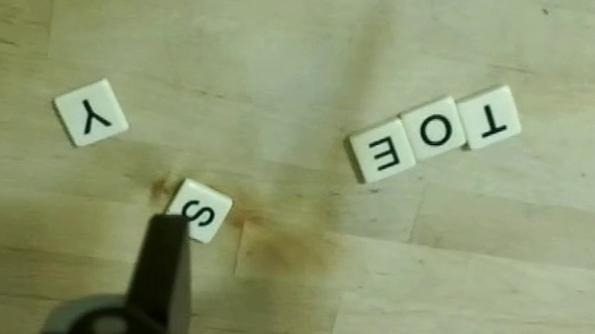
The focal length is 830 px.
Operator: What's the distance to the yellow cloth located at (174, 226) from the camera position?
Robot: No yellow cloth in view, so I can't say.
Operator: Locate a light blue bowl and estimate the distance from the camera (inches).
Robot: There isn't a light blue bowl in this view.
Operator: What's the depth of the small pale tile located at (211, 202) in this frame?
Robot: About 11.3 inches.
